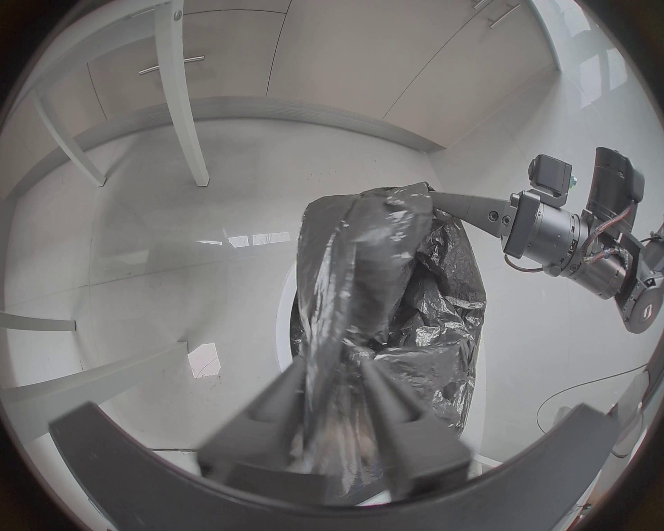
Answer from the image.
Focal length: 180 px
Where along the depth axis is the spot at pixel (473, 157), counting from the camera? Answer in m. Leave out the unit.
0.567
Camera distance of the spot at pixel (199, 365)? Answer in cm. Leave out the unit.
26.9
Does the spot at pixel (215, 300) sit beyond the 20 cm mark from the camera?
Yes.
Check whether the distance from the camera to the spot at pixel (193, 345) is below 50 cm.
Yes.
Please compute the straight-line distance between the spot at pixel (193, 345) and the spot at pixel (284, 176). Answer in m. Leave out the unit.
0.446
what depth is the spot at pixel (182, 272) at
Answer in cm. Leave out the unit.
29.8
